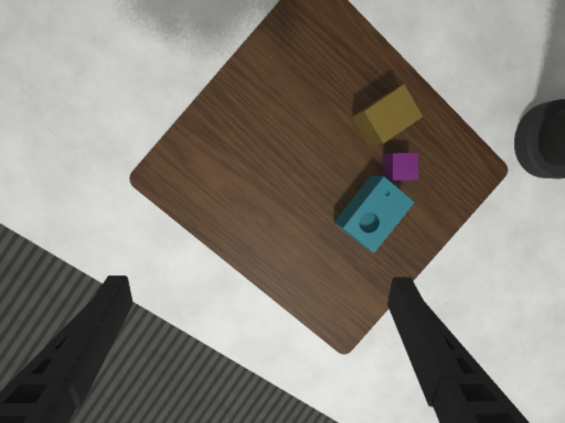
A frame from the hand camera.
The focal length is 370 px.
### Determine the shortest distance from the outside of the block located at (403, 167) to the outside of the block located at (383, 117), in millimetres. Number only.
16

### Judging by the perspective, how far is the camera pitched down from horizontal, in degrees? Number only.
80

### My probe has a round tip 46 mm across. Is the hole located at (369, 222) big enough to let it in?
No.

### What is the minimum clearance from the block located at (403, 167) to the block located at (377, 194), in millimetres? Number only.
5

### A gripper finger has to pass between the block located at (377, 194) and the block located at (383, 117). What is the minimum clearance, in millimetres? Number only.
33

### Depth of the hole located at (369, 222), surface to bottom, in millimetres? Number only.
12

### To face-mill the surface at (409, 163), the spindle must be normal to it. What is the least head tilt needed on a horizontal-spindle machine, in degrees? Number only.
90

